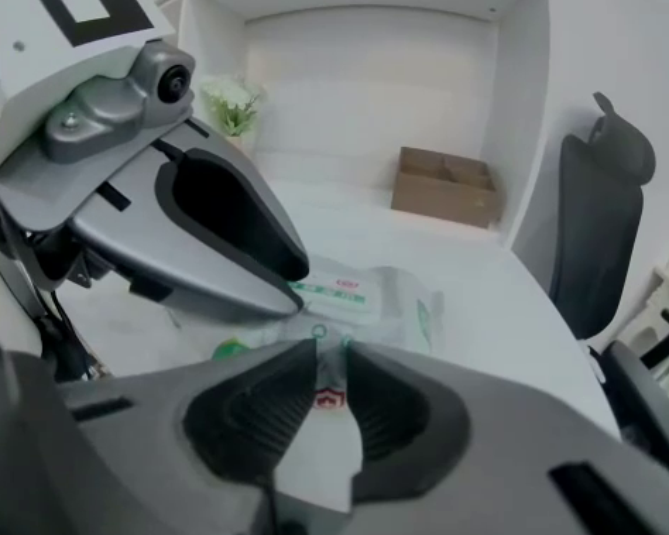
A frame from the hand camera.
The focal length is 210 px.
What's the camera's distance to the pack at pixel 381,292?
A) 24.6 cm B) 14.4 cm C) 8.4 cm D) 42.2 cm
B
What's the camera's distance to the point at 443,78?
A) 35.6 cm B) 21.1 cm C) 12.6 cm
A
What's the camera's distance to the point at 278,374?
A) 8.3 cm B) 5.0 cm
A
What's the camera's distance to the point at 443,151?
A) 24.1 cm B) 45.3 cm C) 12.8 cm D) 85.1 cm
B
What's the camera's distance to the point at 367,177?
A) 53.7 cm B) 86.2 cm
A
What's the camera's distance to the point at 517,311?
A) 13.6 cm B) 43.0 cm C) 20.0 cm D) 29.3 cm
C
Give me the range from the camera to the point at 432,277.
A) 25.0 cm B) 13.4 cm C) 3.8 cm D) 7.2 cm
A
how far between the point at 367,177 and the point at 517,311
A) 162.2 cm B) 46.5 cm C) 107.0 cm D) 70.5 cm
B
